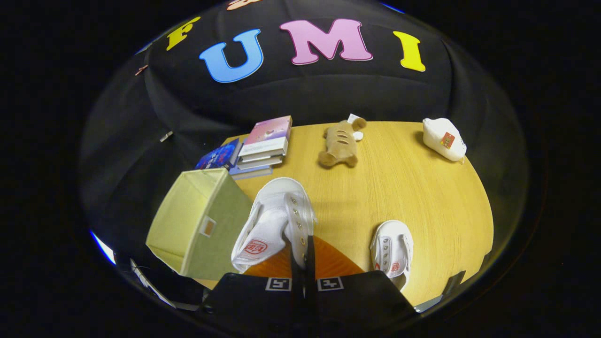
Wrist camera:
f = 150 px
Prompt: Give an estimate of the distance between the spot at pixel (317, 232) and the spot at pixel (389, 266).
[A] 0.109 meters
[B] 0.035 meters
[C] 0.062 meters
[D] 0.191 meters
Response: D

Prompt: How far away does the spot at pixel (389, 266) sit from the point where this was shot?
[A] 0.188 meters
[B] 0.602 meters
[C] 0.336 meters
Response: A

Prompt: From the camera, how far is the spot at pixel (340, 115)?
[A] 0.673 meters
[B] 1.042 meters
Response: A

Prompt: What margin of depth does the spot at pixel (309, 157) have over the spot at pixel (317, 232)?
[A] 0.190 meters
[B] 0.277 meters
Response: A

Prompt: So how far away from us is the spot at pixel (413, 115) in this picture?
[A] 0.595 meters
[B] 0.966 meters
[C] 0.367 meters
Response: A

